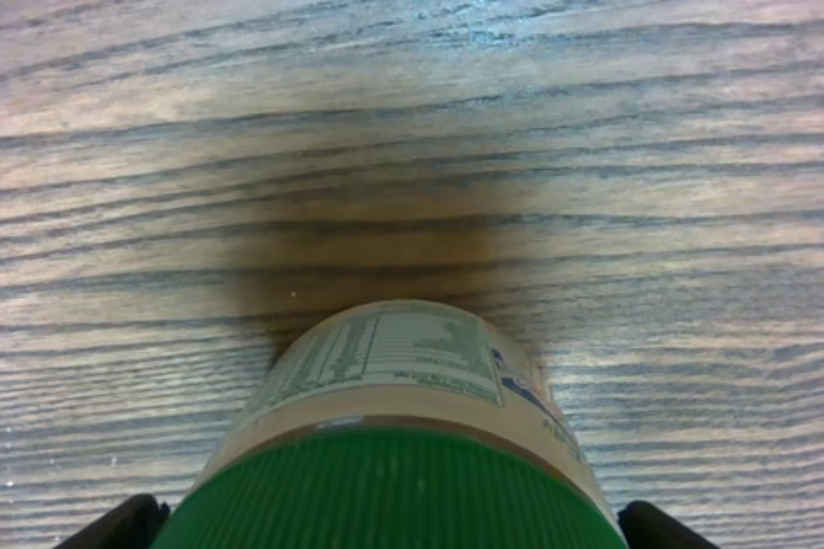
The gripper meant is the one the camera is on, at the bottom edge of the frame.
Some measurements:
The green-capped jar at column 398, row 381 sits 2.8 centimeters from the gripper's fingertips.
